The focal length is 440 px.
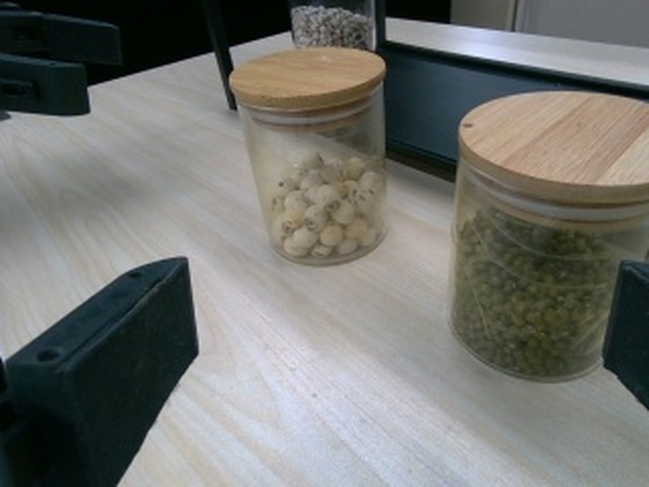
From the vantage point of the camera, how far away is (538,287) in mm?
128

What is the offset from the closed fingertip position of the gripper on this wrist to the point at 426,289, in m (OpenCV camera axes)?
(0.030, 0.014, 0.088)

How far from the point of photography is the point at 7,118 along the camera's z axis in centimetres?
44.3

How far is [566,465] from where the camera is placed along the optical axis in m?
0.13

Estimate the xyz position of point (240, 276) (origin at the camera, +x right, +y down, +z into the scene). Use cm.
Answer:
(-4.1, 1.6, 21.9)

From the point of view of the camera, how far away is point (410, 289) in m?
0.20

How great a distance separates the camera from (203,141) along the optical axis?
357 millimetres

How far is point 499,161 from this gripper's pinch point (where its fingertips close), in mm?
42

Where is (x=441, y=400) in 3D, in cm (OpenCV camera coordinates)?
(4.1, 5.6, 15.3)

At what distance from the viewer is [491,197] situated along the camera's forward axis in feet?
0.40

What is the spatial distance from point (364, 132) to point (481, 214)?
82mm

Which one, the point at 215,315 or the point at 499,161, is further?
the point at 215,315

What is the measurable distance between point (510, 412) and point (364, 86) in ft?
0.44

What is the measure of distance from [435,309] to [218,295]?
3.94 inches

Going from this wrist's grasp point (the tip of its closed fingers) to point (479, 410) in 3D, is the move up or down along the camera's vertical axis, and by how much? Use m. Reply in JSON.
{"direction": "down", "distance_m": 0.051}

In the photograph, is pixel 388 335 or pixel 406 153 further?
pixel 406 153

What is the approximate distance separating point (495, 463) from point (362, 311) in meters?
0.08

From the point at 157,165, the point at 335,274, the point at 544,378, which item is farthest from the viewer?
the point at 157,165

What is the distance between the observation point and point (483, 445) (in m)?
0.14

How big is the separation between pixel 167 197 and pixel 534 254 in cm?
23.2

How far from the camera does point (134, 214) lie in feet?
0.90

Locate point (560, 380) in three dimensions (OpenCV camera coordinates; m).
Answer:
(0.085, 0.049, 0.152)

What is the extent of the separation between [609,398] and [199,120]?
0.36 metres

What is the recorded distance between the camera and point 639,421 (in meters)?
0.14

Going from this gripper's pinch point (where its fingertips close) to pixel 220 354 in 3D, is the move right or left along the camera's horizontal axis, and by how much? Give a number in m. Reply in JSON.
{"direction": "left", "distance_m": 0.059}

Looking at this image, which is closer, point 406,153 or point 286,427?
point 286,427

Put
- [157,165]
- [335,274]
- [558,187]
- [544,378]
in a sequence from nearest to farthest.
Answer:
[558,187] < [544,378] < [335,274] < [157,165]
